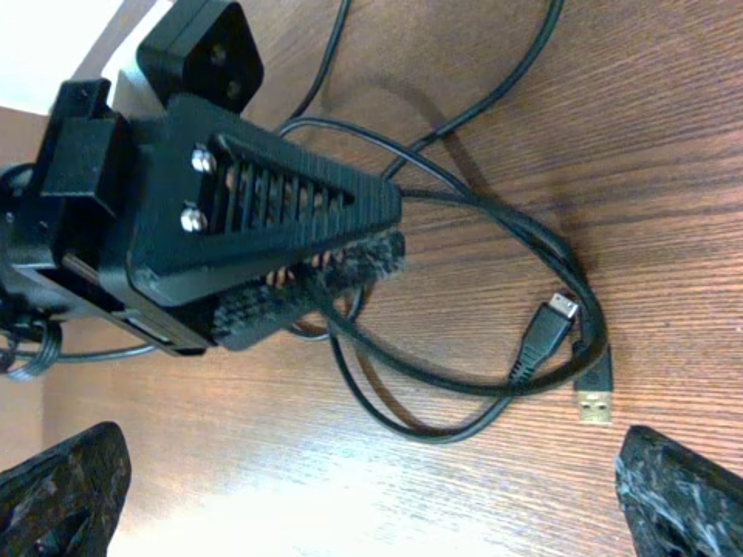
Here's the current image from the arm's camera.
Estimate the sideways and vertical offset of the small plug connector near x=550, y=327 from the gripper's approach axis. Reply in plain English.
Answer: To center the small plug connector near x=550, y=327 on the tool axis, the gripper moves 2.9 in to the right and 1.5 in down.
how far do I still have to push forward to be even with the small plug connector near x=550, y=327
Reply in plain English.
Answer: The small plug connector near x=550, y=327 lies ahead of the gripper tips, along the gripper axis, by 4.5 in.
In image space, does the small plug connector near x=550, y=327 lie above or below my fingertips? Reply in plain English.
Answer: The small plug connector near x=550, y=327 appears above the fingertips in the photo.
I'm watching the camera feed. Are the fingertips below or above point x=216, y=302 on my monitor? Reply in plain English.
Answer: The fingertips appear below point x=216, y=302 in the image.
